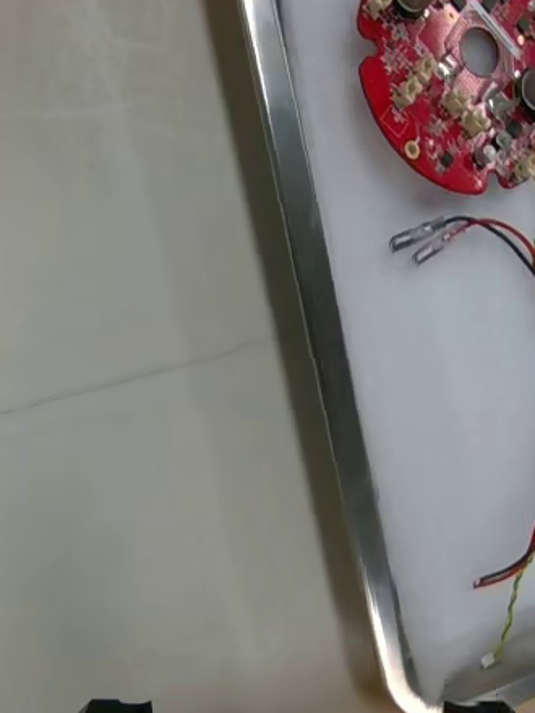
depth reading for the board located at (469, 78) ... 24 centimeters.
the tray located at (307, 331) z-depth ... 23 centimeters.
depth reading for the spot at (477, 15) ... 24 centimeters.
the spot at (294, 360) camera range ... 25 centimeters.
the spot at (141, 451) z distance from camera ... 24 centimeters.
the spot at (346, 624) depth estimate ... 27 centimeters.
